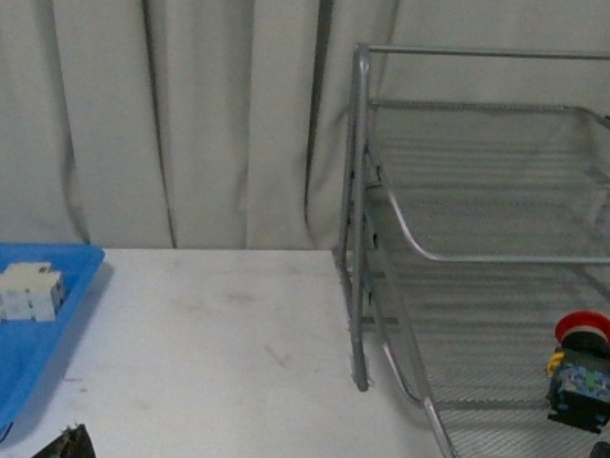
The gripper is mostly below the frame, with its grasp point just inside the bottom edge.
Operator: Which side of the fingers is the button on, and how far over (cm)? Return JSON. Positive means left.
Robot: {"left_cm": -18.5}
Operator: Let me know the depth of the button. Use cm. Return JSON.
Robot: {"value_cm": 37.9}
